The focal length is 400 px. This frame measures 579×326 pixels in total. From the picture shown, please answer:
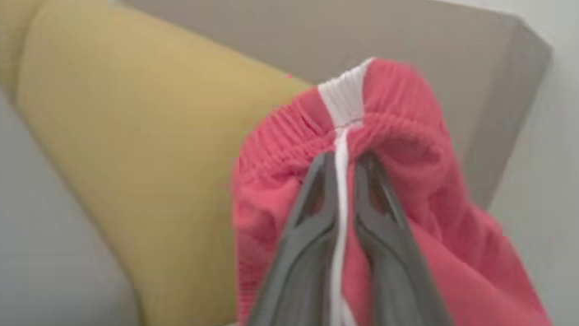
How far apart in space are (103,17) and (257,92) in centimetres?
62.1

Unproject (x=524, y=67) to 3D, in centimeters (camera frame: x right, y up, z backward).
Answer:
(43.3, 17.4, -68.0)

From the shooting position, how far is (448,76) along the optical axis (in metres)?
0.663

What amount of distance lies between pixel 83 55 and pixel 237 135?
0.579 m

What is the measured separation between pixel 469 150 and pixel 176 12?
3.439ft

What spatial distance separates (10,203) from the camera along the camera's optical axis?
2.287 ft

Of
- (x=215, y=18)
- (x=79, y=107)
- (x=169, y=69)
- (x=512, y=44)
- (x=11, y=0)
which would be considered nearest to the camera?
(x=512, y=44)

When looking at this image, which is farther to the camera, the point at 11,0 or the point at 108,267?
the point at 11,0

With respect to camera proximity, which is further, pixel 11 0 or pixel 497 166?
pixel 11 0

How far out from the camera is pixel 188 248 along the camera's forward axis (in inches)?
24.15

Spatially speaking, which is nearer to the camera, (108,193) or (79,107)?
(108,193)

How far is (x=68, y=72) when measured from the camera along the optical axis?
1000 millimetres

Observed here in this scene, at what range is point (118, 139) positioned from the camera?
772 millimetres

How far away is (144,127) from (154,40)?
0.219 meters

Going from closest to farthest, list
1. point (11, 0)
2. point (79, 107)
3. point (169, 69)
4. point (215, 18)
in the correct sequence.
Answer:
1. point (169, 69)
2. point (79, 107)
3. point (215, 18)
4. point (11, 0)

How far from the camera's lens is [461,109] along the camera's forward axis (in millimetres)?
645

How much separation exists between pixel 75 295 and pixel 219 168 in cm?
24.9

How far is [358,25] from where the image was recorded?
2.605 feet

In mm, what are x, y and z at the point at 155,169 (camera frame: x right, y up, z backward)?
(-208, -8, -672)

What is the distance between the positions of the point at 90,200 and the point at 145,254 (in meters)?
0.229

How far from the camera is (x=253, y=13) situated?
40.86 inches

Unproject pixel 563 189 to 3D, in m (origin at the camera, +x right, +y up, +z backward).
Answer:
(0.549, -0.057, -0.744)

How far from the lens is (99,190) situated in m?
0.809
